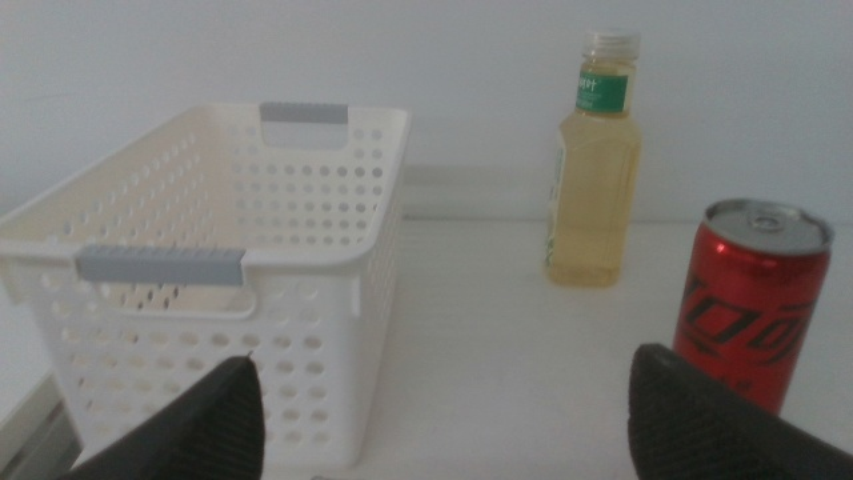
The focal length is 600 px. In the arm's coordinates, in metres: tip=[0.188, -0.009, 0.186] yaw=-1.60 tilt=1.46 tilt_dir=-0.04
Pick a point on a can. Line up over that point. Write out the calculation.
Can: pixel (760, 259)
Where the gripper would land: below the picture
Error right in the picture ≈ 0.143 m
Error up in the picture ≈ 0.136 m
Picture right, in the arm's axes = (cos(yaw), sin(yaw)) = (cos(-1.60), sin(-1.60)) = (-0.029, -1.000)
Picture up, in the arm's axes = (-sin(yaw), cos(yaw)) = (1.000, -0.029)
Move = error right × picture right + error up × picture up = 0.143 × (-0.029, -1.000) + 0.136 × (1.000, -0.029) = (0.132, -0.147) m
Target = tip + move = (0.188, -0.009) + (0.132, -0.147) = (0.320, -0.156) m
Length of the move = √(0.132² + (-0.147)²) = 0.198 m
Lined up to begin with (within 0.02 m)? 0.198 ≥ 0.02, so no
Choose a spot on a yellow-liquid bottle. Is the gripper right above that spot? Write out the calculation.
Yellow-liquid bottle: pixel (600, 132)
Where the gripper would land: below the picture
Error right in the picture ≈ 0.129 m
Error up in the picture ≈ 0.342 m
Picture right, in the arm's axes = (cos(yaw), sin(yaw)) = (cos(-1.60), sin(-1.60)) = (-0.029, -1.000)
Picture up, in the arm's axes = (-sin(yaw), cos(yaw)) = (1.000, -0.029)
Move = error right × picture right + error up × picture up = 0.129 × (-0.029, -1.000) + 0.342 × (1.000, -0.029) = (0.338, -0.139) m
Target = tip + move = (0.188, -0.009) + (0.338, -0.139) = (0.526, -0.148) m
Length of the move = √(0.338² + (-0.139)²) = 0.365 m
Lined up (within 0.02 m)? 0.365 ≥ 0.02, so no
